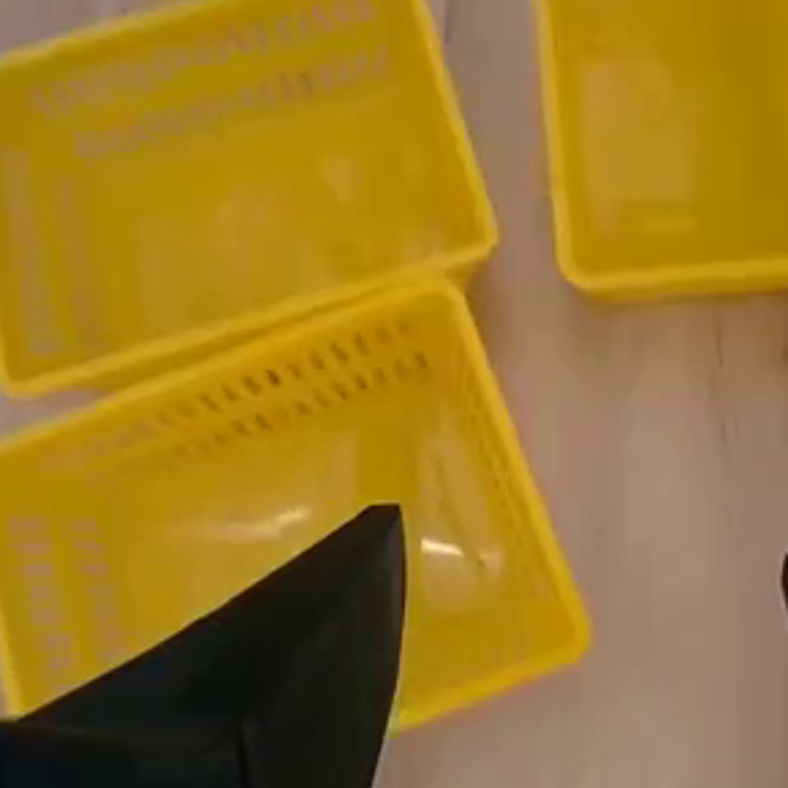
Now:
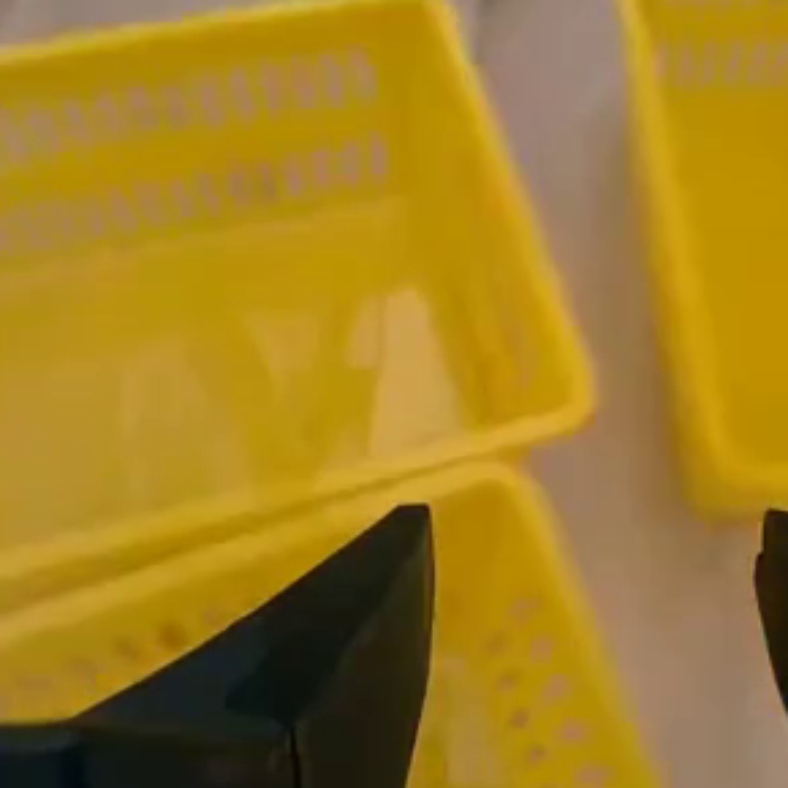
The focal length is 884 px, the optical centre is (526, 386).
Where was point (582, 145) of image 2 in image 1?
[533, 29]
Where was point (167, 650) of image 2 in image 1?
[271, 384]
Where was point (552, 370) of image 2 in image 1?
[477, 220]
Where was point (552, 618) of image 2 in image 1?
[471, 361]
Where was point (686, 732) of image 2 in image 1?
[579, 432]
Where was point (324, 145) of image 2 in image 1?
[342, 55]
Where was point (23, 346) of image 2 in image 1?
[162, 204]
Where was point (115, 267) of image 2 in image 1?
[213, 146]
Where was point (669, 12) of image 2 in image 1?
out of view
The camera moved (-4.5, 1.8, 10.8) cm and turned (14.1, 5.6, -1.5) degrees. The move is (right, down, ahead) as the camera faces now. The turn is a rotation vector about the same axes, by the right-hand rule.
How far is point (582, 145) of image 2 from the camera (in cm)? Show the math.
In image 1: (533, 29)
Lens distortion: small
Without the rotation = (533, 29) rotated by (-14.1, -5.6, 1.5) degrees = (454, 262)
Shift in x = 454 - 582 = -128 px
Pixels from centre = 454 - 526 = -72 px
Depth = (focal length * move right - pixels from centre * move ahead) / shift = (884 * (-4.5) - (-72) * 10.8) / (-128) = (-3978 - (-777.6)) / (-128) = -3200.4 / (-128) = 25.0 cm
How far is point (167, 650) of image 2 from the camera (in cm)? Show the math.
In image 1: (271, 384)
Lens distortion: small
Without the rotation = (271, 384) rotated by (-14.1, -5.6, 1.5) degrees = (162, 601)
Shift in y = 601 - 650 = -49 px
Pixels from centre = 601 - 386 = 215 px
Depth = (focal length * move down - pixels from centre * move ahead) / shift = (884 * 1.8 - 215 * 10.8) / (-49) = (1591.2 - 2322) / (-49) = -730.8 / (-49) = 14.9 cm
